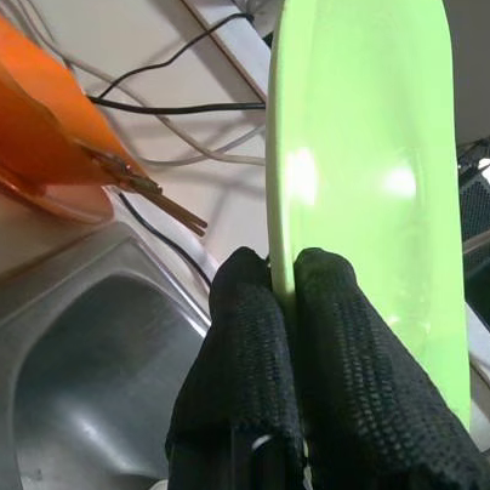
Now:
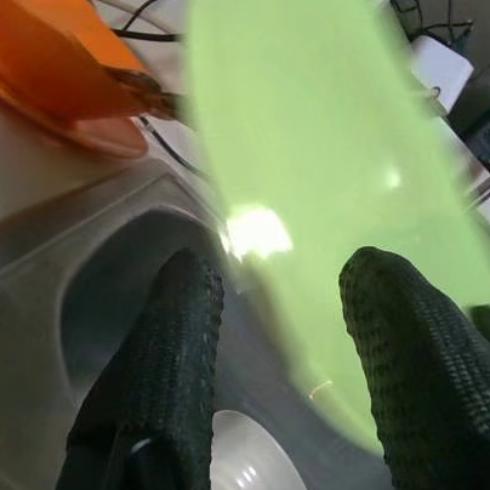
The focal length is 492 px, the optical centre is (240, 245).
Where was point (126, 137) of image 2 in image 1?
[93, 202]
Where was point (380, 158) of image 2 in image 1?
hidden
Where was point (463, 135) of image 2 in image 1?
hidden
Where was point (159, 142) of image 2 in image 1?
[125, 205]
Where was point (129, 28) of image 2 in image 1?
[105, 96]
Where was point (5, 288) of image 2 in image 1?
out of view
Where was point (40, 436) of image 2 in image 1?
out of view
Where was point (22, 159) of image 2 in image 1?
out of view
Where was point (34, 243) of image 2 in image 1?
out of view
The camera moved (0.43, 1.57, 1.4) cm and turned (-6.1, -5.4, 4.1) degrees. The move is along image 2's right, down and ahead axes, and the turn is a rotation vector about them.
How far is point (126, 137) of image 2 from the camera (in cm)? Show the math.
Match in image 1: (93, 202)
Lens distortion: small
Without the rotation = (93, 202) rotated by (6.1, 5.4, -4.1) degrees = (136, 159)
Parallax in y = 159 - 137 = 22 px
Pixels from centre = 159 - 245 = -86 px
Depth = (focal length * move down - pixels from centre * move ahead) / parallax = (492 * 1.57 - (-86) * 1.4) / 22 = (772.44 - (-120.4)) / 22 = 892.84 / 22 = 40.6 cm
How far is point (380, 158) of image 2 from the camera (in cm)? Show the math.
Match in image 1: hidden, so can't triangulate
Depth: about 23.5 cm
